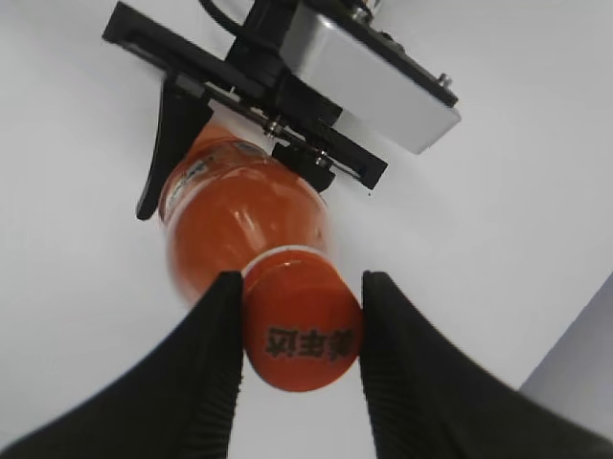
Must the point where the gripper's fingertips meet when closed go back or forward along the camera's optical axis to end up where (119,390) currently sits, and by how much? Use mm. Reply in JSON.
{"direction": "back", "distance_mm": 49}

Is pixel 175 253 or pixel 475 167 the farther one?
pixel 475 167

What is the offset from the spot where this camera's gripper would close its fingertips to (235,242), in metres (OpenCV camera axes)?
(-0.022, -0.016, 0.025)

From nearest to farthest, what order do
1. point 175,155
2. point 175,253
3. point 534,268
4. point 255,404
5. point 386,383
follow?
point 386,383, point 175,253, point 175,155, point 255,404, point 534,268

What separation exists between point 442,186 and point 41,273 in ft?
1.003

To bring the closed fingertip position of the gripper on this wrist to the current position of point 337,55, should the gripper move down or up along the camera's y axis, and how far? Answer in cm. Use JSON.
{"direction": "up", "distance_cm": 7.8}

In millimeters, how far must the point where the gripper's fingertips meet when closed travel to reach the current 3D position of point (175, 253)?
58

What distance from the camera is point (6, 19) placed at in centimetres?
27.6

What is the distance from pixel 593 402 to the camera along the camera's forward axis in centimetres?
49.5

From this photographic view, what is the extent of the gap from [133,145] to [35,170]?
0.060 metres

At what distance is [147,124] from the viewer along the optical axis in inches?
12.29

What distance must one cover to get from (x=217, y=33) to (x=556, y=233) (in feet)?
1.159

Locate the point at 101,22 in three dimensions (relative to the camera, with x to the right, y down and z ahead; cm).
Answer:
(-12.8, -11.7, 29.2)

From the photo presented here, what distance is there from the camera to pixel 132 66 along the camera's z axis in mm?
302

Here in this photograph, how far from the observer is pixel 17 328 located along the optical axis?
0.314 meters

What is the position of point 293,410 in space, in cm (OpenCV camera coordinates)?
(-1.3, 16.8, 39.8)

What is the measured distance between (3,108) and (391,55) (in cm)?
24.3

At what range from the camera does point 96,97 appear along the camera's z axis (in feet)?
0.982

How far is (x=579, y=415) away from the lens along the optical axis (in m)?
0.502

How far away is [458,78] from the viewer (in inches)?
14.94

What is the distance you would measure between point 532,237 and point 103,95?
1.240ft

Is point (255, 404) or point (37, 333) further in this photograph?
point (255, 404)

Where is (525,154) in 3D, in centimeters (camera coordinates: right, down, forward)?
(19.1, -5.0, 41.6)

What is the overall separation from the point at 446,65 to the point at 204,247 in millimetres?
294

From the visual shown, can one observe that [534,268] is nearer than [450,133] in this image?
No

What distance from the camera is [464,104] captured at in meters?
0.386

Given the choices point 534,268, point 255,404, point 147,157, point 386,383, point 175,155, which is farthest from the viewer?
point 534,268
